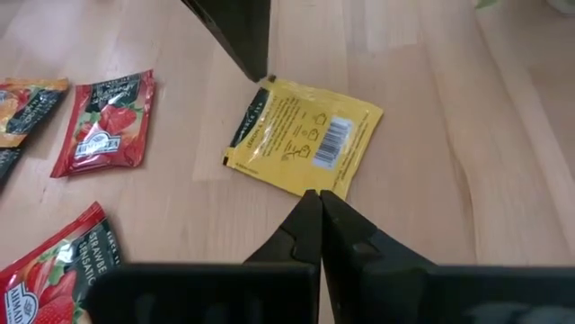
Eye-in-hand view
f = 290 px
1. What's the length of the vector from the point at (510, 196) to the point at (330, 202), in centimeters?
9.3 centimeters
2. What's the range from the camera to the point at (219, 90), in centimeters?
19.7 centimeters
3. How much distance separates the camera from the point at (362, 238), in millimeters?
72 millimeters
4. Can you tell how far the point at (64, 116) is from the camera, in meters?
0.219 meters
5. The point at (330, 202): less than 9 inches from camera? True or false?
true
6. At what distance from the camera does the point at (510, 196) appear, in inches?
5.2 inches
